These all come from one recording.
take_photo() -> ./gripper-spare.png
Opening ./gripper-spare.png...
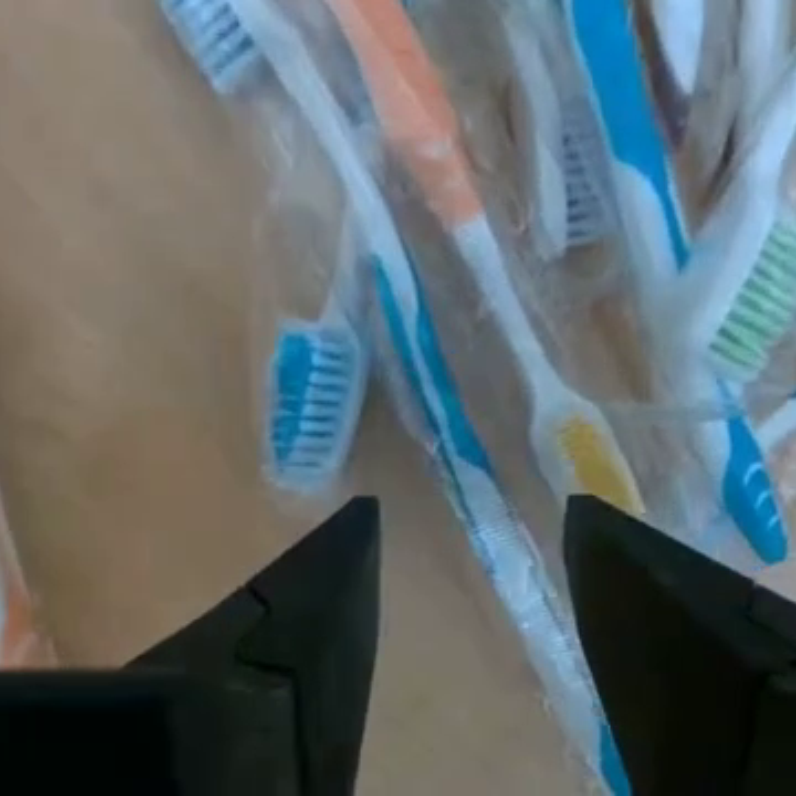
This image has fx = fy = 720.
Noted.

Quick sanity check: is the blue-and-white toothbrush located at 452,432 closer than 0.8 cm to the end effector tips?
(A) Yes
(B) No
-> B
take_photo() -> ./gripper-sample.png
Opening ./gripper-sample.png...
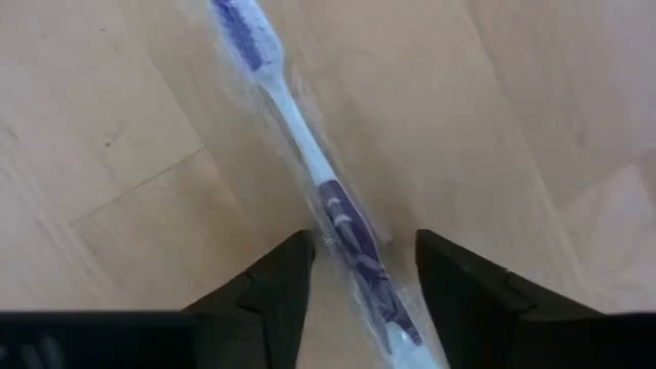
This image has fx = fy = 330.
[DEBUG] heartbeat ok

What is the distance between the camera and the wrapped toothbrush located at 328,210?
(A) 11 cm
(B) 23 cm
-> A
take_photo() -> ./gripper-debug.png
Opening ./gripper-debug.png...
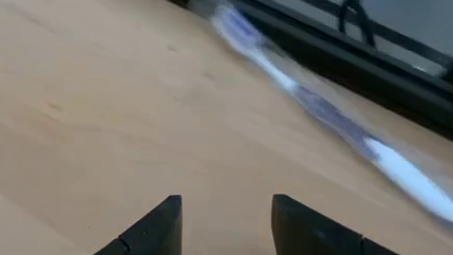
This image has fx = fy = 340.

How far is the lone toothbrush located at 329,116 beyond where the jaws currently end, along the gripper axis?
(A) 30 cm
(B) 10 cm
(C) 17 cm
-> B
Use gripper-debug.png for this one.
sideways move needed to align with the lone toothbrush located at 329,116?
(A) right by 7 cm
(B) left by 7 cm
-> A
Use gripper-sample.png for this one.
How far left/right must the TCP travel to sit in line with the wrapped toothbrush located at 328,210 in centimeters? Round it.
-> left by 1 cm
